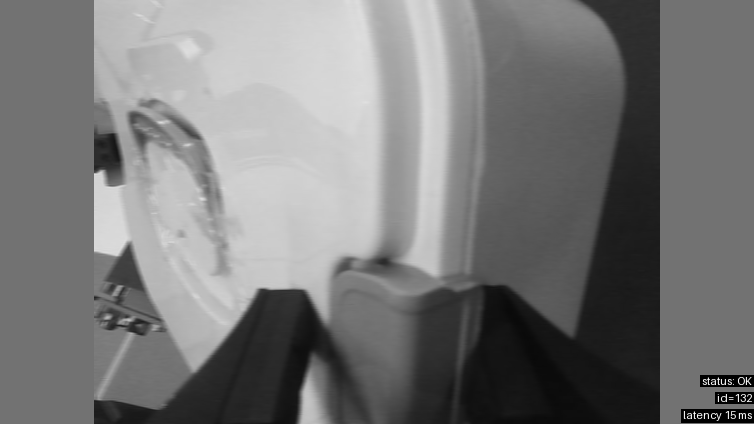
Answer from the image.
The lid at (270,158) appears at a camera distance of 11.1 centimeters.
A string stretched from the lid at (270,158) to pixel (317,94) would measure 2.2 centimeters.
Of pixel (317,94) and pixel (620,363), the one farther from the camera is pixel (620,363).
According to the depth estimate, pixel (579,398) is 6.7 centimeters from the camera.
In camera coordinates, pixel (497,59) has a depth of 8.7 centimeters.
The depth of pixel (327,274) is 11.0 centimeters.
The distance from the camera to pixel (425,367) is 8.8 centimeters.
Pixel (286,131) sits 11.3 centimeters from the camera.
